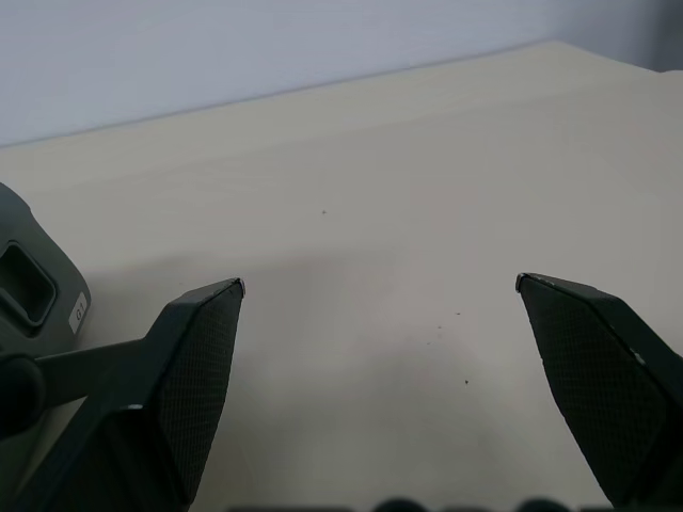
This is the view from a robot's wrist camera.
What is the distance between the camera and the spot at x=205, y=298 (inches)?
3.2

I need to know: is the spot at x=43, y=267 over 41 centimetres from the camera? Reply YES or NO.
NO.

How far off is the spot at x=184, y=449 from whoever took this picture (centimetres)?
6.8

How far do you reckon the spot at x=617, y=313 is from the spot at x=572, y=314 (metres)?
0.009

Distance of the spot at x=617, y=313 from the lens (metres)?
0.073

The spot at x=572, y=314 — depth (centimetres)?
8.1

